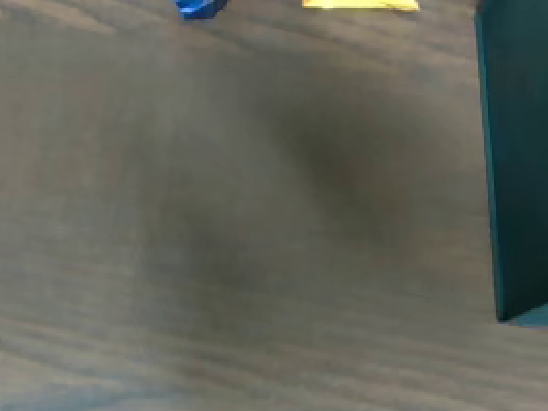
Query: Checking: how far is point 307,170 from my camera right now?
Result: 34.9 cm
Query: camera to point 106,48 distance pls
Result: 36.3 cm
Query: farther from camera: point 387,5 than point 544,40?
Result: yes
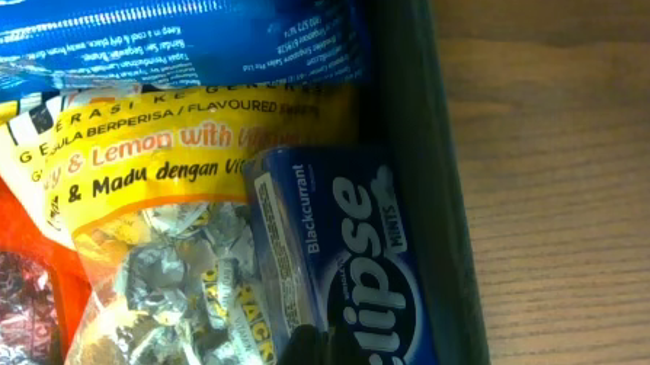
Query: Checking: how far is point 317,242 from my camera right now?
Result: 10.7 cm
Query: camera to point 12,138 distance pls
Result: 12.0 cm
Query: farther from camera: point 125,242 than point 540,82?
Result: no
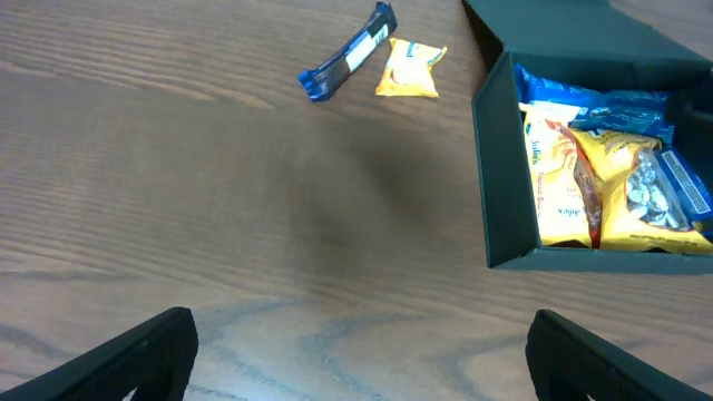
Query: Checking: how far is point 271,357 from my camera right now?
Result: 28.9 cm
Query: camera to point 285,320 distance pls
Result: 29.9 cm
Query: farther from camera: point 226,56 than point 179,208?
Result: yes
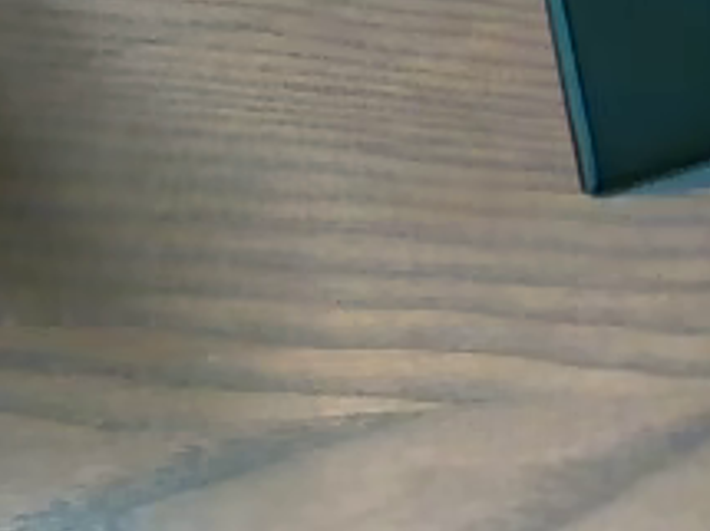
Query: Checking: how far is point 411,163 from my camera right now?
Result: 24.9 cm
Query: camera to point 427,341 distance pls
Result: 24.4 cm
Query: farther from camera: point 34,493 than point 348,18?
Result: no
